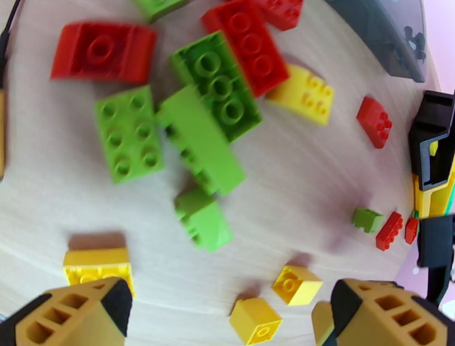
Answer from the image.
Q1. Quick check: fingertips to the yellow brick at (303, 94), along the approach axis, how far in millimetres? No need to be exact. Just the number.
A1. 113

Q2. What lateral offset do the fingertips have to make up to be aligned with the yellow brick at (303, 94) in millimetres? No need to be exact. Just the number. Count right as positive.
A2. +53

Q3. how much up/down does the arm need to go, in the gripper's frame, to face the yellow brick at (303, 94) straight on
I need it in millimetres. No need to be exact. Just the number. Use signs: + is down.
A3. -65

